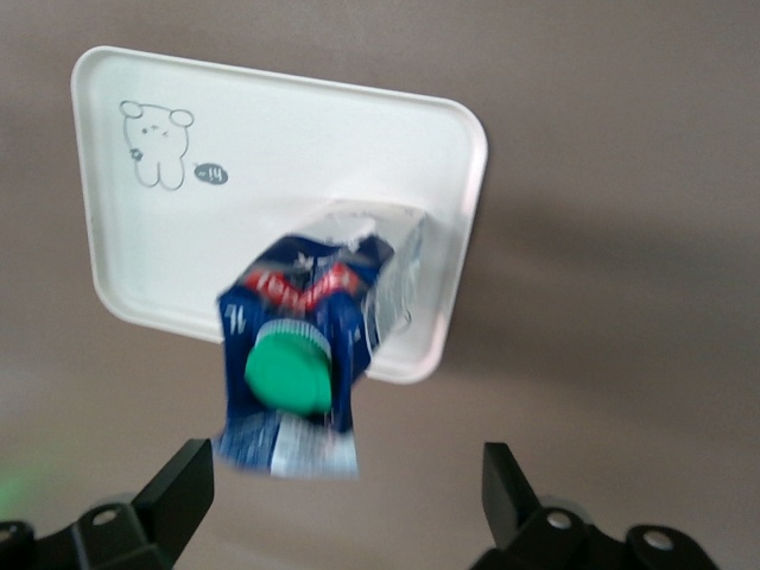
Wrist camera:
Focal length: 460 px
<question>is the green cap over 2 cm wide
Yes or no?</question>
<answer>Yes</answer>
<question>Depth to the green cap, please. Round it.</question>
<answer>The estimated depth of the green cap from the camera is 17 cm.</answer>
